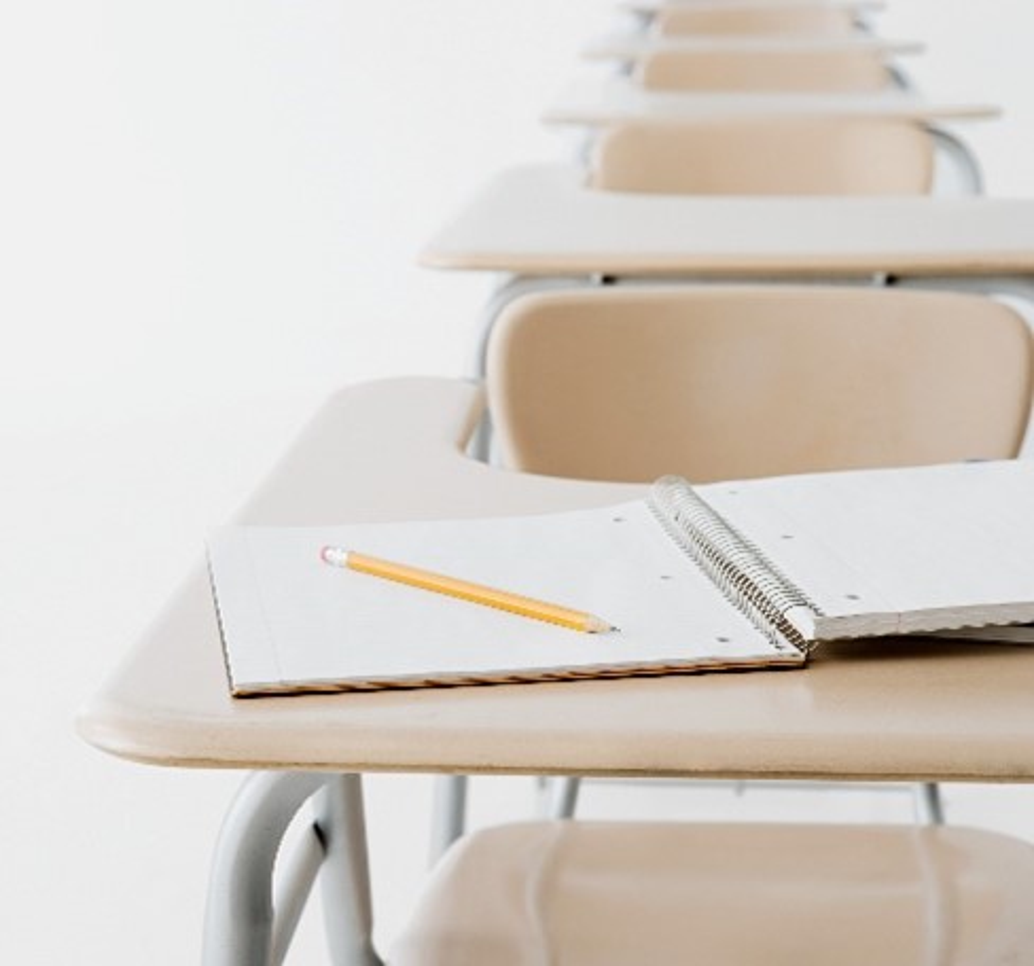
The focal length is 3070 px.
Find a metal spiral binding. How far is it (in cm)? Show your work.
Pixel: (732, 562)
Edge pixels: (655, 484), (810, 649)
Size in pixels = √((810 - 655)² + (649 - 484)²) = 226 px
Real size ≈ 8.7 cm
Depth = focal length · real size / size in pixels = 3070 · 8.7 / 226 = 118.2 cm
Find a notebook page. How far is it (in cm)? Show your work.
Pixel: (460, 634)
Edge pixels: (219, 604), (795, 655)
Size in pixels = √((795 - 219)² + (655 - 604)²) = 578 px
Real size ≈ 21.8 cm
Depth = focal length · real size / size in pixels = 3070 · 21.8 / 578 = 115.8 cm
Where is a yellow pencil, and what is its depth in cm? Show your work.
Pixel: (467, 589)
Edge pixels: (321, 551), (615, 630)
Size in pixels = √((615 - 321)² + (630 - 551)²) = 304 px
Real size ≈ 11.4 cm
Depth = focal length · real size / size in pixels = 3070 · 11.4 / 304 = 115.1 cm
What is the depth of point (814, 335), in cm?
163.9
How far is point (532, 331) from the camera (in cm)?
163.9
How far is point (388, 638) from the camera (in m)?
1.127
